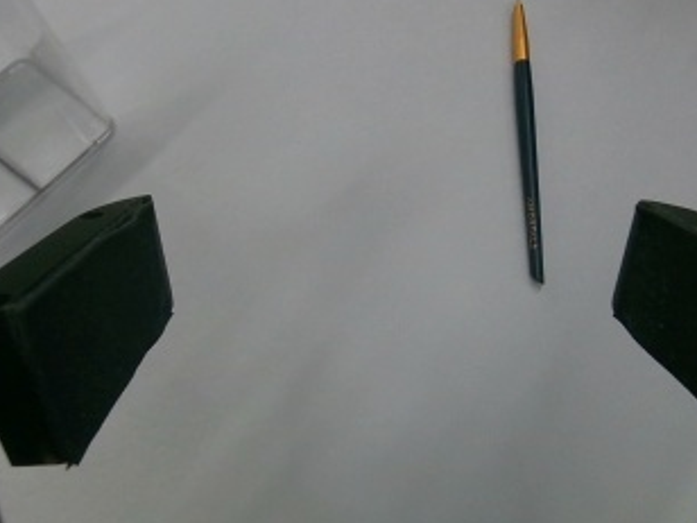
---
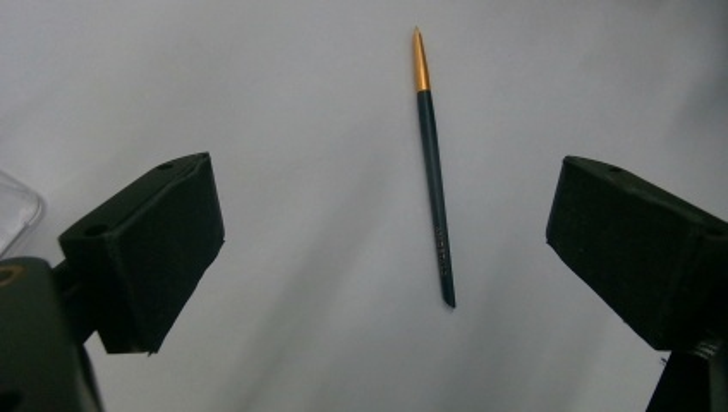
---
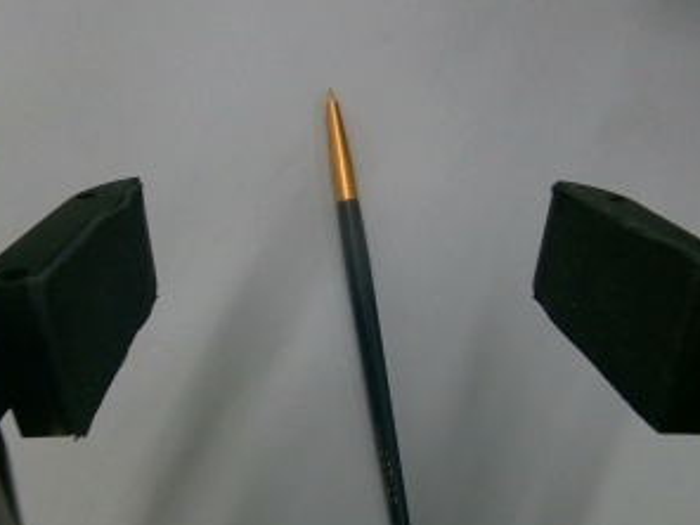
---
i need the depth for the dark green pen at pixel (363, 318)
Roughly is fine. 166 millimetres.
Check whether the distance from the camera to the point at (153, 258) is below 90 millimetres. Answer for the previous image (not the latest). Yes.
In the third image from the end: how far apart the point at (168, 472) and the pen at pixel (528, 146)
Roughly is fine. 200 millimetres.
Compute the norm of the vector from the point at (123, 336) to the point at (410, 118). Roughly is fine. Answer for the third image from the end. 180 millimetres.
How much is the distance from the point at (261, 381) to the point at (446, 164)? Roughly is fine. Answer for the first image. 124 millimetres.
